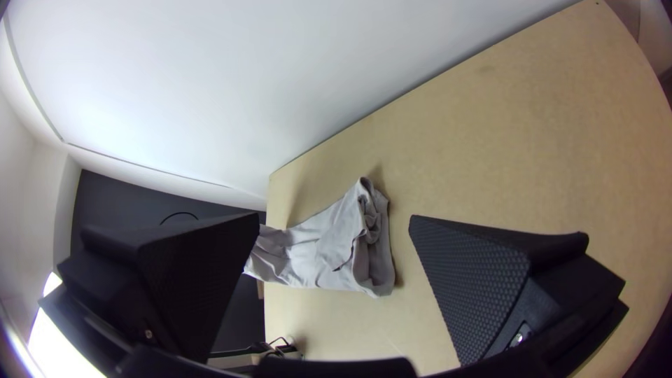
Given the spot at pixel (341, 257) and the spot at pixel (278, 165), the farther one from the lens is the spot at pixel (278, 165).
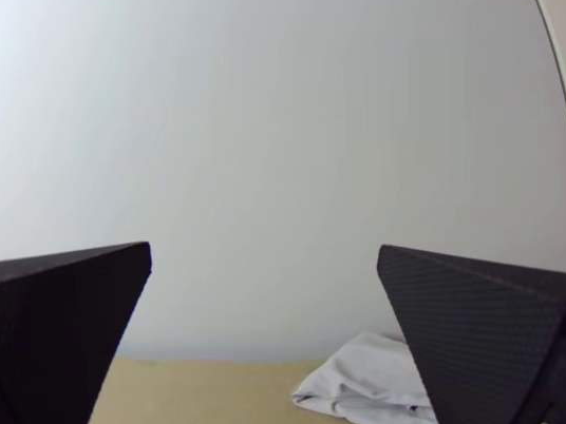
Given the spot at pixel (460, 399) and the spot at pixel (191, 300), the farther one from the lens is the spot at pixel (191, 300).
